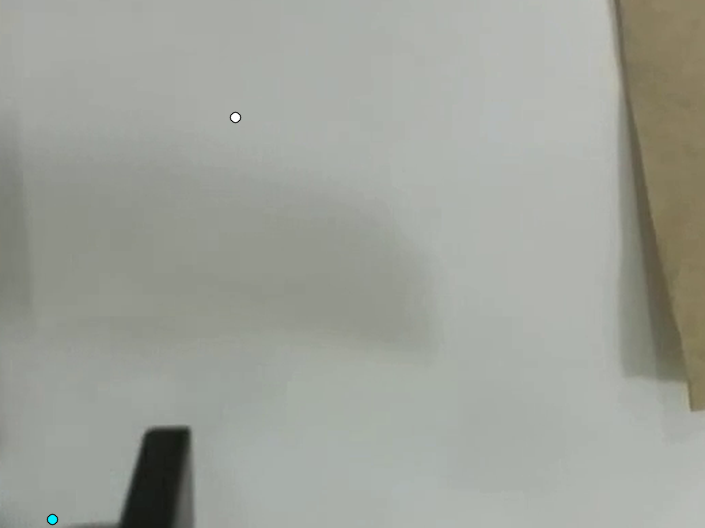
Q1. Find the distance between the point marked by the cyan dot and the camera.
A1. about 21.8 cm

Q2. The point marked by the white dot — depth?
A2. about 21.5 cm

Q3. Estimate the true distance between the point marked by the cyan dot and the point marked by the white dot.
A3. about 9.9 cm

